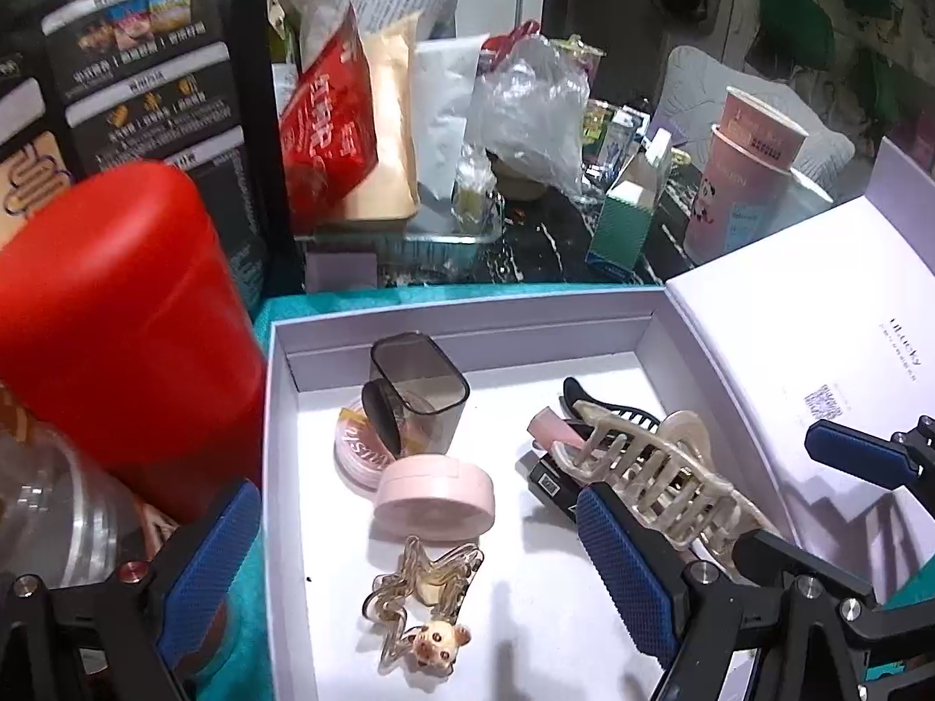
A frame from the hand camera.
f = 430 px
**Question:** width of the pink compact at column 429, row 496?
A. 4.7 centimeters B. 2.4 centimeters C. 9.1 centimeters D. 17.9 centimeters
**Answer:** A. 4.7 centimeters

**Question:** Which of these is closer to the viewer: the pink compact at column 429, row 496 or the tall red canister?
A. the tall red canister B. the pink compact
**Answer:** A. the tall red canister

